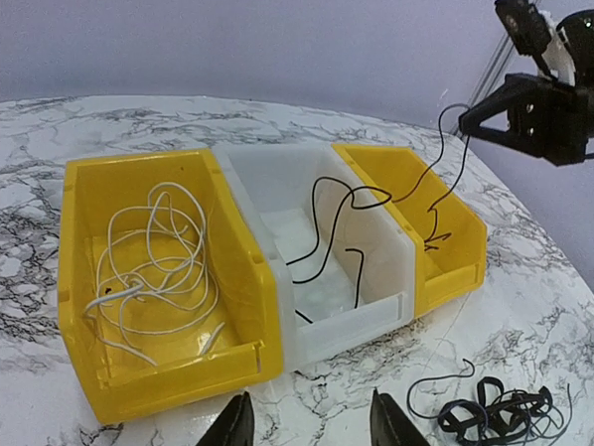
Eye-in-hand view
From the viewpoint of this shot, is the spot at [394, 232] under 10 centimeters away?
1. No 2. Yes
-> 1. No
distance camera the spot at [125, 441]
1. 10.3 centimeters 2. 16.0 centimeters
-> 2. 16.0 centimeters
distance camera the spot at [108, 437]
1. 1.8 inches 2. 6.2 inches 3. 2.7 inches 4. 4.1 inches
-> 2. 6.2 inches
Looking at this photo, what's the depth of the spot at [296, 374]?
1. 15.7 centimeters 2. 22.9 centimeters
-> 2. 22.9 centimeters
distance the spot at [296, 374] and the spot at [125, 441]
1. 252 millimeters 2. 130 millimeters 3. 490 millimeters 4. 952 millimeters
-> 2. 130 millimeters
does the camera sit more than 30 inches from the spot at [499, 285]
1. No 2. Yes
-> 1. No
